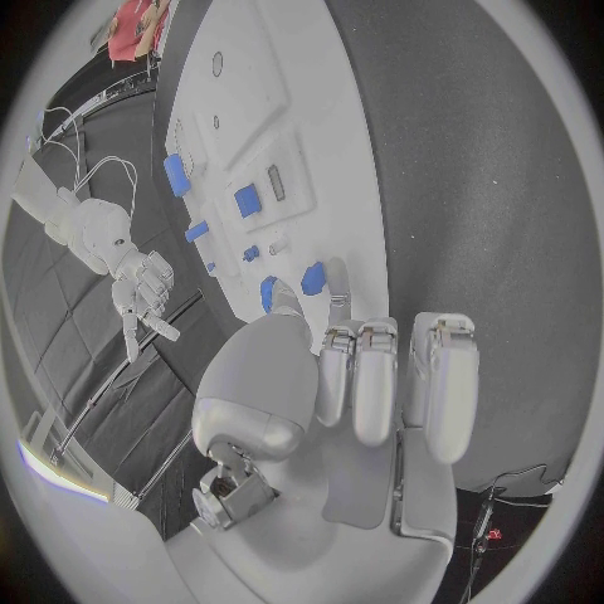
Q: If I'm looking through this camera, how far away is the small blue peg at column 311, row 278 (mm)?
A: Its depth is about 141 millimeters.
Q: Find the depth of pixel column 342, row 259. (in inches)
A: Pixel column 342, row 259 sits about 5.3 inches away.
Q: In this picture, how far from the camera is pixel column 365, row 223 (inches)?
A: It's 4.2 inches away.
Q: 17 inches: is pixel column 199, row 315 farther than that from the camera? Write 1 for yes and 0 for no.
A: 1
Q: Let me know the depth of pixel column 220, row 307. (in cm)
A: Estimated at 51.5 centimeters.
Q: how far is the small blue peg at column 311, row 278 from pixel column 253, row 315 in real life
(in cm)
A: Estimated: 22.3 centimeters.
